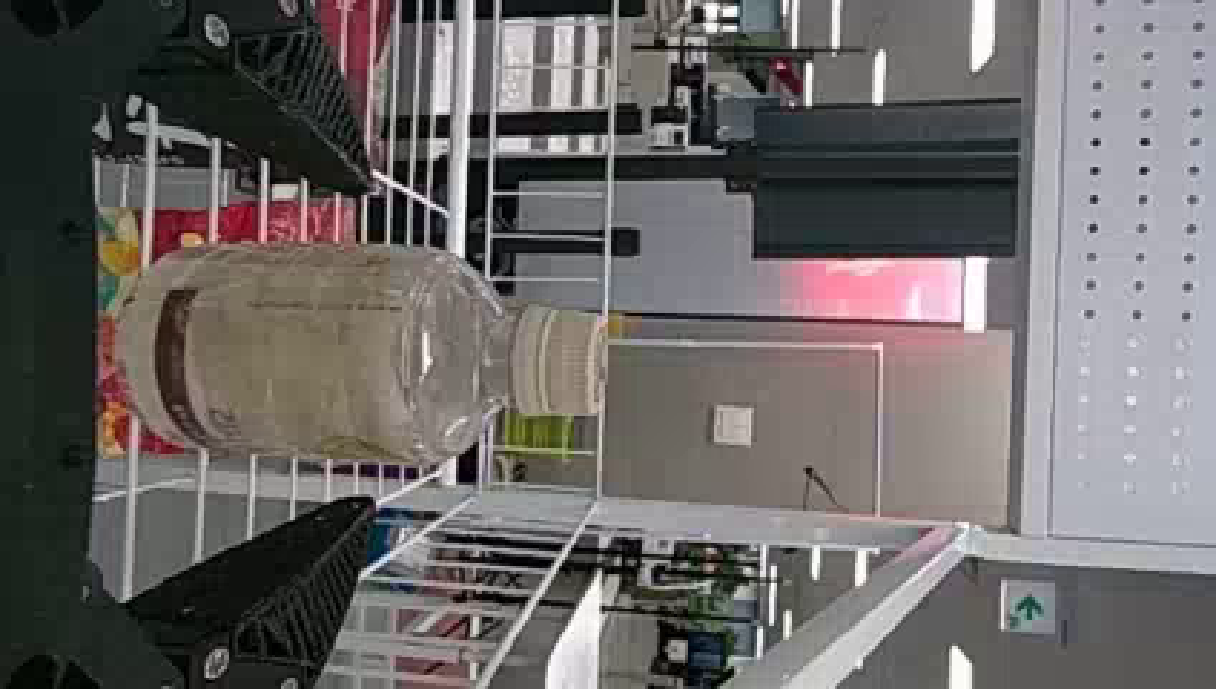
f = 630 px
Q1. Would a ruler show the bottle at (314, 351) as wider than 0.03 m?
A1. Yes.

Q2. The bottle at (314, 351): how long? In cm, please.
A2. 12.7 cm, roughly.

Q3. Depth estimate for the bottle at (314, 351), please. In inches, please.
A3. Estimated at 6.1 in.

